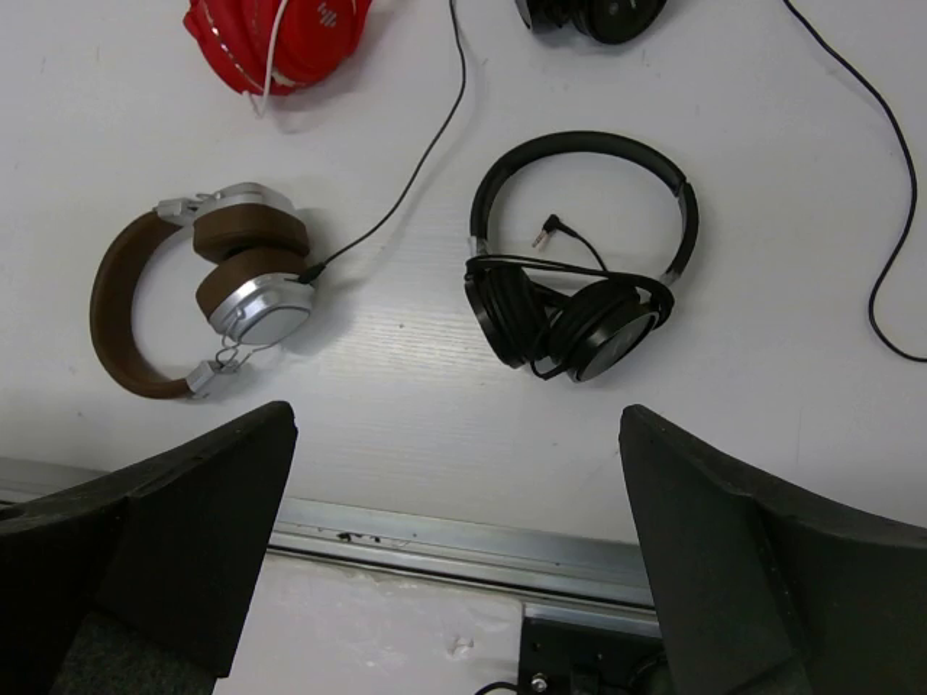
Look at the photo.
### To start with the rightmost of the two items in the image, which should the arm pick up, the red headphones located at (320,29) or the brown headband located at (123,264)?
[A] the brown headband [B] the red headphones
B

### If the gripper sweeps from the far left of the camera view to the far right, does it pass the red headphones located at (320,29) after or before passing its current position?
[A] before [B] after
A

